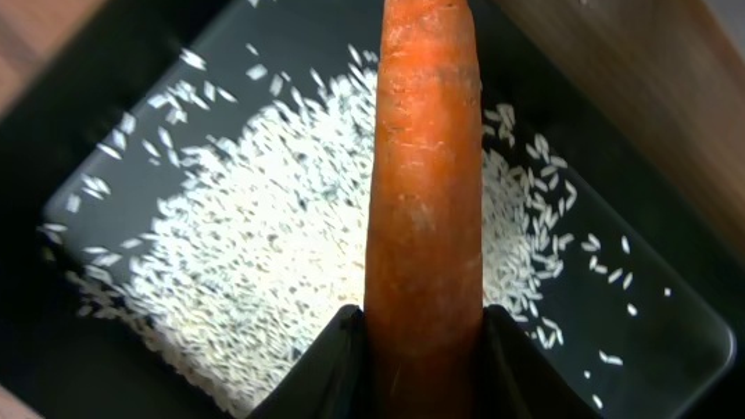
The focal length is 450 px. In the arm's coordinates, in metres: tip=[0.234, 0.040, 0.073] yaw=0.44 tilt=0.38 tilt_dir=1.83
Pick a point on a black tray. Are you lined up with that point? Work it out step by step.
Black tray: pixel (74, 365)
Where the gripper would land: (411, 329)
Error right in the image ≈ -0.115 m
Error up in the image ≈ -0.043 m
Image right, in the arm's axes = (cos(yaw), sin(yaw)) = (cos(0.44), sin(0.44)) = (0.905, 0.426)
Image up, in the arm's axes = (-sin(yaw), cos(yaw)) = (-0.426, 0.905)
Move = error right * image right + error up * image up = -0.115 * (0.905, 0.426) + (-0.043) * (-0.426, 0.905) = (-0.086, -0.088) m
New position = tip + move = (0.234, 0.040) + (-0.086, -0.088) = (0.148, -0.048) m
Length of the move = sqrt((-0.086)^2 + (-0.088)^2) = 0.123 m
Lined up (within 0.02 m)? 0.123 >= 0.02, so no
